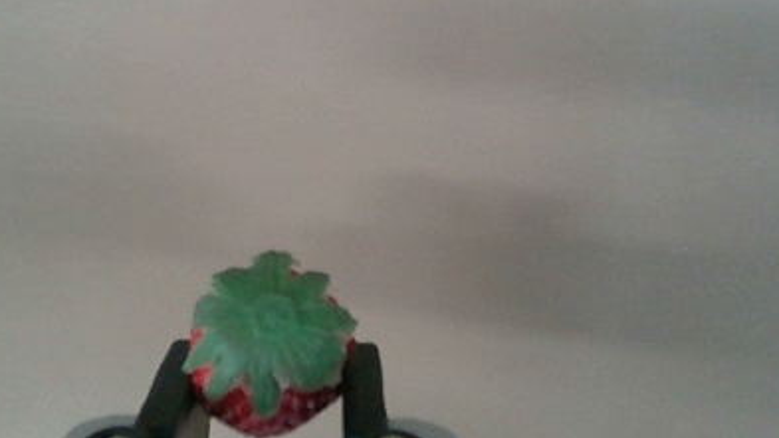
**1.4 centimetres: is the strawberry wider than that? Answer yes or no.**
yes

